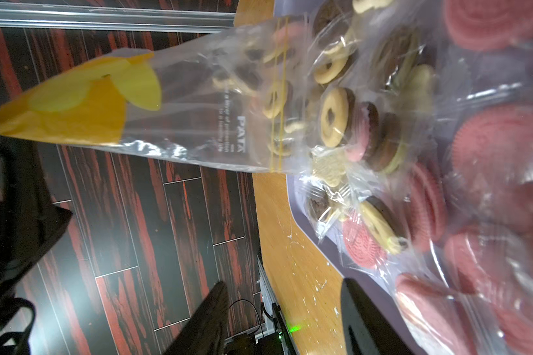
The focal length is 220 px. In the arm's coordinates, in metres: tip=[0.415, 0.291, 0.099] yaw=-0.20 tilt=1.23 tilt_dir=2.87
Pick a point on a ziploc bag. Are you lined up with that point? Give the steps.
Ziploc bag: pixel (203, 126)
Spot straight below the gripper: (399, 255)
Gap right in the image ≈ -0.083 m
Gap up in the image ≈ 0.053 m
Image right, in the arm's axes = (cos(yaw), sin(yaw)) = (cos(-0.20), sin(-0.20)) = (0.980, -0.199)
Image up, in the arm's axes = (-sin(yaw), cos(yaw)) = (0.199, 0.980)
Move = gap right × image right + gap up × image up = -0.083 × (0.980, -0.199) + 0.053 × (0.199, 0.980) = (-0.071, 0.068) m
Goal = tip + move = (0.415, 0.291) + (-0.071, 0.068) = (0.344, 0.359) m
Length of the move = √((-0.071)² + 0.068²) = 0.098 m
Lined up (within 0.02 m)? 0.098 ≥ 0.02, so no
